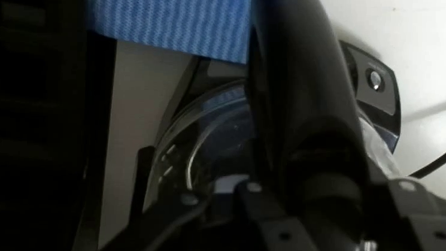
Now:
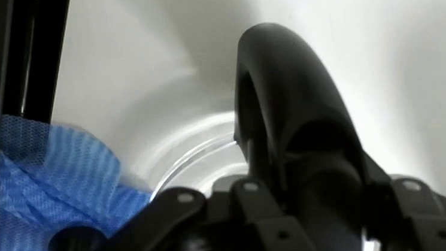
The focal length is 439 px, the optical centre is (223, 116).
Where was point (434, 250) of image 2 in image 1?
on the gripper
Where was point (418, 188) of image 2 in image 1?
on the gripper
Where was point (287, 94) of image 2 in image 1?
moved
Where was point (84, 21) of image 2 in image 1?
out of view
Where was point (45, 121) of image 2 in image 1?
out of view
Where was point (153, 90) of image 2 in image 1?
out of view
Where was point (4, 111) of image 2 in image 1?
out of view
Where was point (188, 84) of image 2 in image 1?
out of view
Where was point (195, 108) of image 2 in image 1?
out of view
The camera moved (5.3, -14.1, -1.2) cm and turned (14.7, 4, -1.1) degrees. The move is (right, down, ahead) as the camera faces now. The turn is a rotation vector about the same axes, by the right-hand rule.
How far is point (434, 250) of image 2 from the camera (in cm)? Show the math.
In image 1: it moves with the camera, so can't triangulate
Depth ≈ 9.2 cm
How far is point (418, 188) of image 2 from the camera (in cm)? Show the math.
In image 1: it moves with the camera, so can't triangulate
Depth ≈ 12.6 cm
